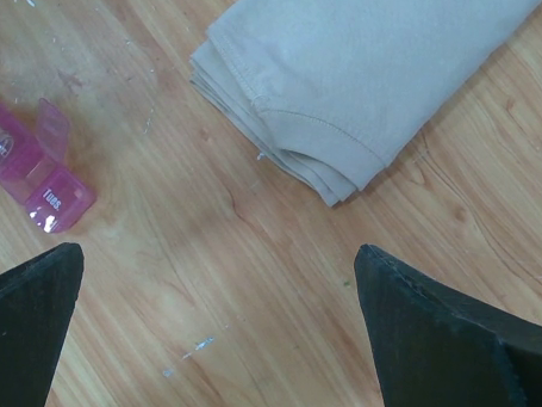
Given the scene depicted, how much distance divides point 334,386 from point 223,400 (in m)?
0.07

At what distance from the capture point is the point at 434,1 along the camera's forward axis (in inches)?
12.22

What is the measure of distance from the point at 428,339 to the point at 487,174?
0.26 meters

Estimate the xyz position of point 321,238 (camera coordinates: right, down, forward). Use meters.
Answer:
(0.033, 0.023, 0.319)

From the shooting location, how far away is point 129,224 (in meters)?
0.32

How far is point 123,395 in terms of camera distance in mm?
309

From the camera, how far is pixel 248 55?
0.30 metres

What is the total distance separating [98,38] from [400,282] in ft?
1.03

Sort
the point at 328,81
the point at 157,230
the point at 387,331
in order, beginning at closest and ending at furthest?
the point at 387,331 → the point at 328,81 → the point at 157,230

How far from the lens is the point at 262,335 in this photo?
312 millimetres

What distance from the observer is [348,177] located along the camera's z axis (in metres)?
0.30

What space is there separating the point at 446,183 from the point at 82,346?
0.27 m

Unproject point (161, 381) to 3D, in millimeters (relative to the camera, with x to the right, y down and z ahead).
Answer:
(-74, 120, 310)

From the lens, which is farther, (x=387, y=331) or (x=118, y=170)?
(x=118, y=170)

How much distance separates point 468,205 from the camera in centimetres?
32.0

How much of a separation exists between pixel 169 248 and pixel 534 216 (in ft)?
0.81

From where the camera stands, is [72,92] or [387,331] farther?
[72,92]

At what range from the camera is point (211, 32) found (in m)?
0.31

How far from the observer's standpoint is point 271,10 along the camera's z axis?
310 mm

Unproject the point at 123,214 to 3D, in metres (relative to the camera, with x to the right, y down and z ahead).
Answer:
(-0.105, 0.008, 0.324)

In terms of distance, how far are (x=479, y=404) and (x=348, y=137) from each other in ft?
0.76

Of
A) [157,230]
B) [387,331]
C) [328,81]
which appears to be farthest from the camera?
[157,230]

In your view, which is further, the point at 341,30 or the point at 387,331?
the point at 341,30
